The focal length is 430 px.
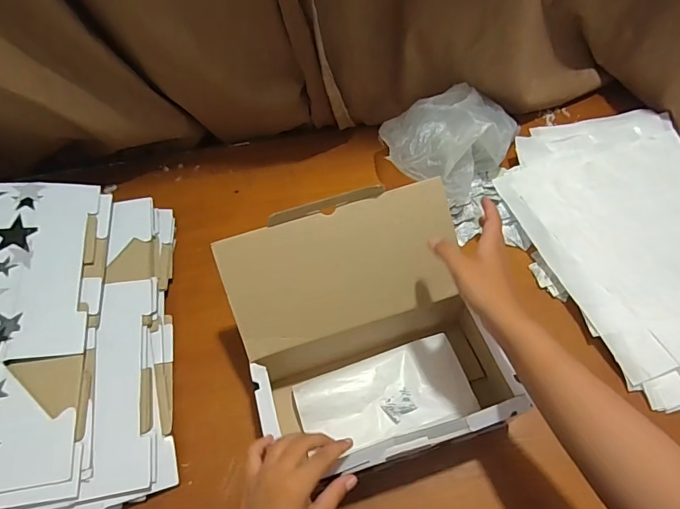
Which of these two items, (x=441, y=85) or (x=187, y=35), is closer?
(x=187, y=35)

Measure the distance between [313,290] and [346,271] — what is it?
1.74 inches

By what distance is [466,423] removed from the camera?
17.24 inches

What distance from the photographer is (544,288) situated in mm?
609

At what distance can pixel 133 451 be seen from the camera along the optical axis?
1.688ft

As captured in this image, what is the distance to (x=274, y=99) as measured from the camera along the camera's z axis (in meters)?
0.723

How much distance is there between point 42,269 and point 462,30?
670mm

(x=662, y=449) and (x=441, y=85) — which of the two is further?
(x=441, y=85)

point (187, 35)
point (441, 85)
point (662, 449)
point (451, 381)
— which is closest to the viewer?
point (662, 449)

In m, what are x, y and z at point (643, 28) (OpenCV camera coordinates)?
(0.457, -0.340, 0.639)

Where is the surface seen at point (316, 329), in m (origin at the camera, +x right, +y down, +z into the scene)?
(-0.028, 0.088, 0.501)

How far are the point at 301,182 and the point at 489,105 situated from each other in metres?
0.345

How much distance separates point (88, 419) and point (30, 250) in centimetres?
24.8

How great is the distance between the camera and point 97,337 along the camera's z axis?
22.24 inches

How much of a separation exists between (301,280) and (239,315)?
0.081 metres

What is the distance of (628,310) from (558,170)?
24.2cm

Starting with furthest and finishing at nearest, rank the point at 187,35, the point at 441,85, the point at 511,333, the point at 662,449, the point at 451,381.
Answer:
the point at 441,85
the point at 187,35
the point at 451,381
the point at 511,333
the point at 662,449

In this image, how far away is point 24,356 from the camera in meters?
0.521

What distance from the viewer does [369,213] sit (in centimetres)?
49.4

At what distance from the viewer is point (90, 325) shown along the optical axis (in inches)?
22.29

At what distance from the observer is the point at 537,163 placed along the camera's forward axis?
0.683 meters

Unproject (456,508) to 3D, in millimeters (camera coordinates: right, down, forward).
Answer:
(132, 289, 486)

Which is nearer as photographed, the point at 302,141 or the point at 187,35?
the point at 187,35
